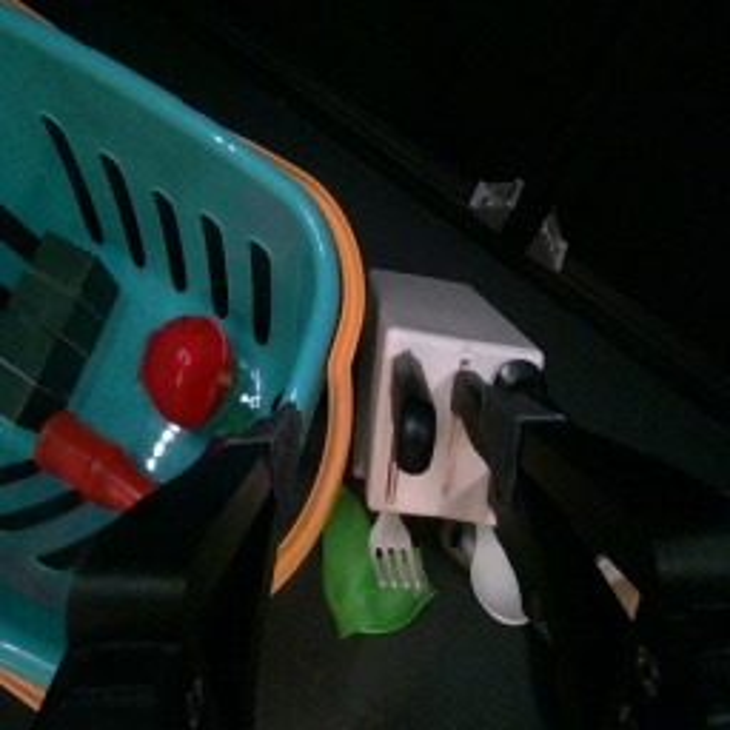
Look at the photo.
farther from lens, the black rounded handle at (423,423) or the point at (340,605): the point at (340,605)
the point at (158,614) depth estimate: 7.0 cm
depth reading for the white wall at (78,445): no white wall in this image
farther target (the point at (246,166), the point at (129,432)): the point at (129,432)
